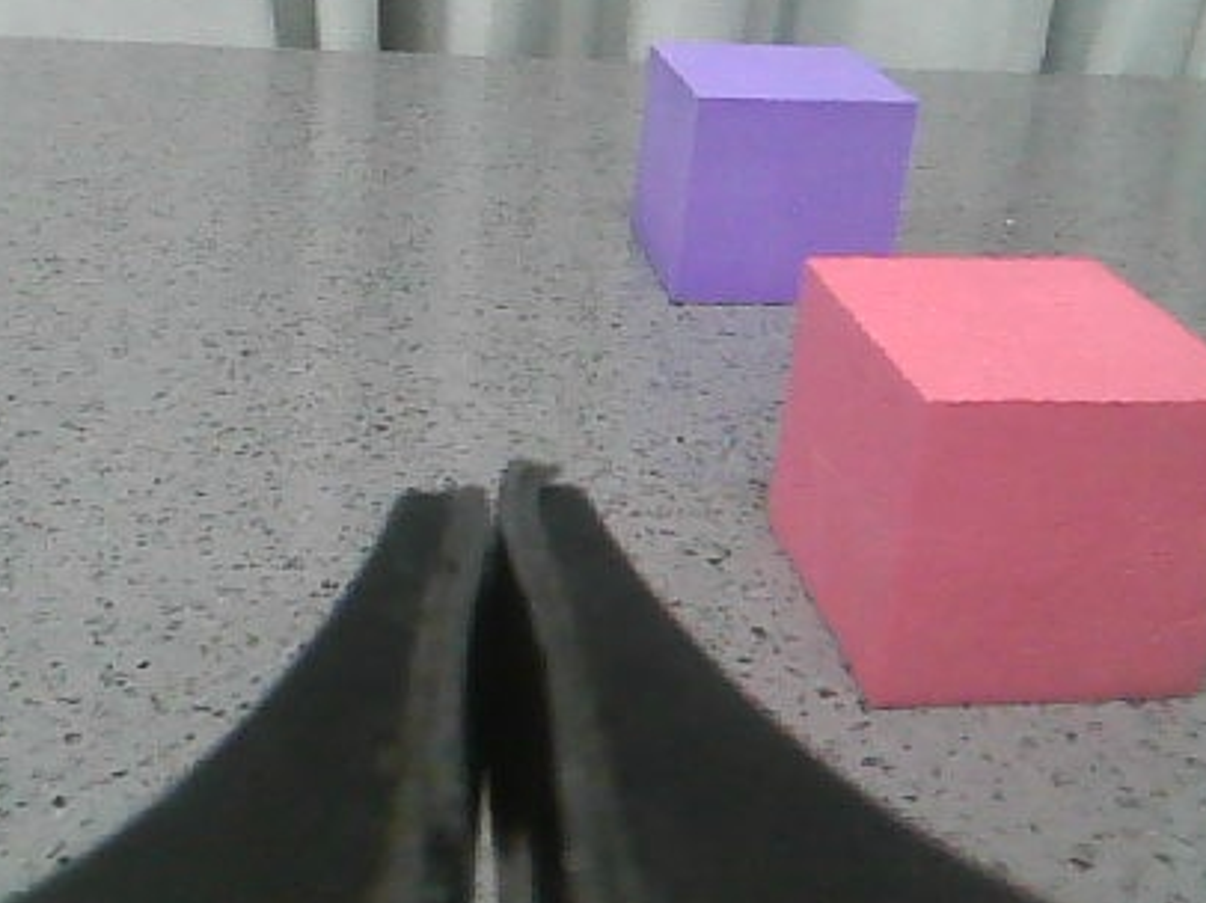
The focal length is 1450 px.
Does the purple cube at (770, 164) need to move down or up in the image so that it reaches the pinkish-red cube at (1014, 488)?
down

Would moving the pinkish-red cube at (1014, 488) left or right bring it to the horizontal centre of the image?
left

Versus the pinkish-red cube at (1014, 488), is the purple cube at (770, 164) closer or farther in camera depth?
farther

